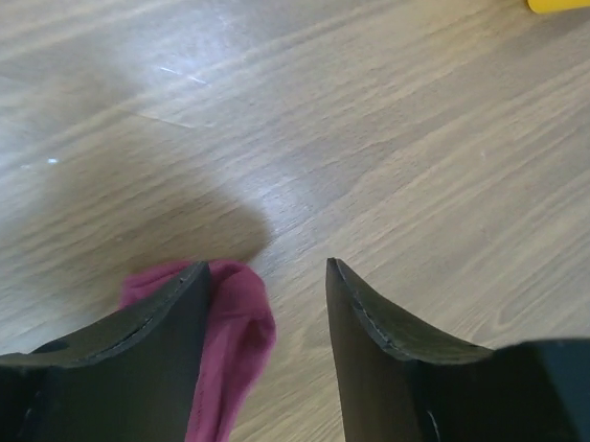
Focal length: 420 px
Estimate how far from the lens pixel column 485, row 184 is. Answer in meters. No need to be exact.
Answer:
0.23 m
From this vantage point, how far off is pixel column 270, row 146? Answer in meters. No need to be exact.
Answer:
0.17 m
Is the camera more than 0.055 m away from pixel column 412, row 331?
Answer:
Yes
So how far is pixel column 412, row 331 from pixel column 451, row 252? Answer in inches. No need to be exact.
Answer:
6 in
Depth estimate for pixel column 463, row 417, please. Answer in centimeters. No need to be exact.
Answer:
5 cm
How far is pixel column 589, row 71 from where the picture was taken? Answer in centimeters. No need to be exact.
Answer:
25 cm
